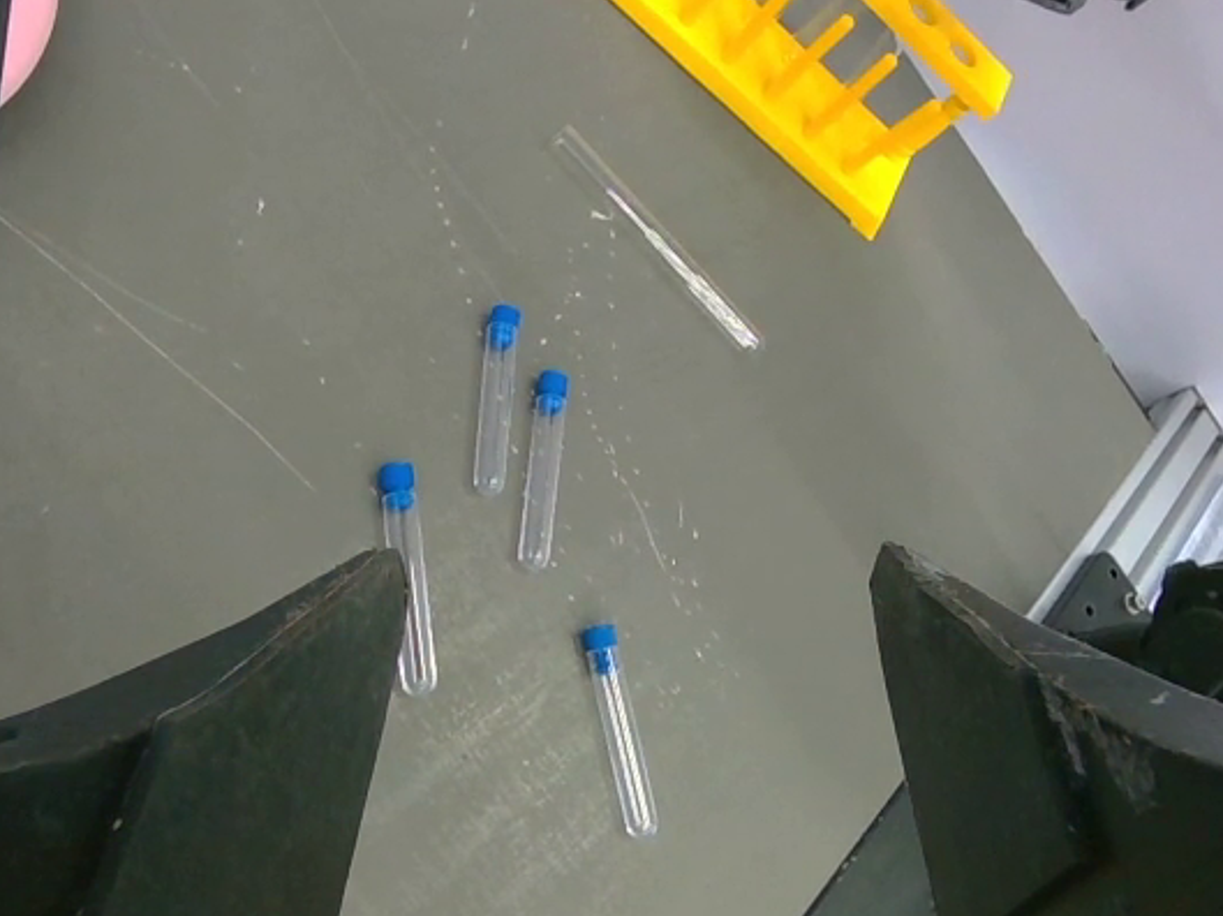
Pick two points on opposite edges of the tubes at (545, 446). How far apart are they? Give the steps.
Real size ≈ 8.5 cm
Edge pixels: (533, 567), (553, 372)
Size in pixels = √((553 - 533)² + (567 - 372)²) = 196 px
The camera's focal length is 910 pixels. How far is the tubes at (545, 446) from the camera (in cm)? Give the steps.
Depth = focal length × real size / size in pixels = 910 × 8.5 / 196 = 39.5 cm
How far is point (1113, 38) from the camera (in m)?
0.596
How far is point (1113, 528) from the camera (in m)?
0.583
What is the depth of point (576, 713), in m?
0.363
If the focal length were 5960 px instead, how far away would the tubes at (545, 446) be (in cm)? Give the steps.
Depth = focal length × real size / size in pixels = 5960 × 8.5 / 196 = 258.5 cm
